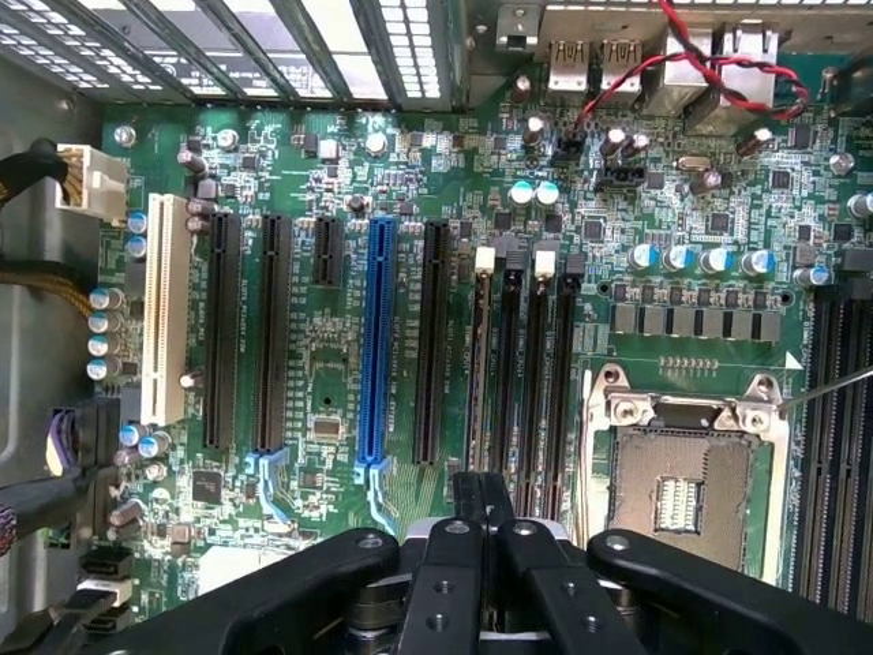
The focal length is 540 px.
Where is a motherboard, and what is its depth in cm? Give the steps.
Pixel: (377, 306)
Edges: (95, 355), (814, 320)
Size in pixels = √((814 − 95)² + (355 − 320)²) = 720 px
True size ≈ 27.0 cm
Depth = focal length × true size / size in pixels = 540 × 27.0 / 720 = 20.2 cm
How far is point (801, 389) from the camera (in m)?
0.20
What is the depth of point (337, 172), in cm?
20.5
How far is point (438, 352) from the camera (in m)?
0.20
